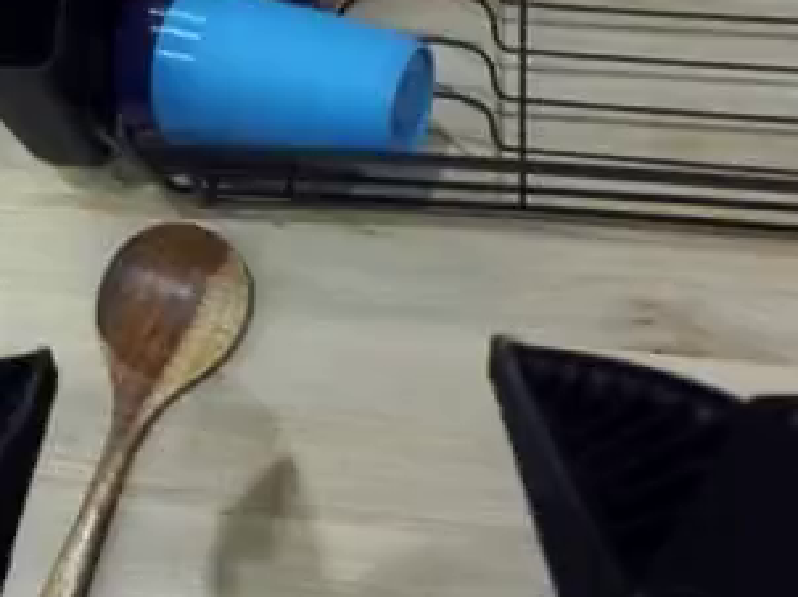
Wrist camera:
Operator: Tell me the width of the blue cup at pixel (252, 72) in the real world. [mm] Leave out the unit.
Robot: 59
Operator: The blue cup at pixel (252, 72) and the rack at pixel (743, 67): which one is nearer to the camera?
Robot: blue cup
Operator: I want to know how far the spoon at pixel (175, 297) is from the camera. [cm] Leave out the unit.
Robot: 45
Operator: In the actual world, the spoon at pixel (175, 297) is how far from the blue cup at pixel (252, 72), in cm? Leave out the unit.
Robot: 11
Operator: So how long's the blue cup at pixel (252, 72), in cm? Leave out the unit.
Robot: 13
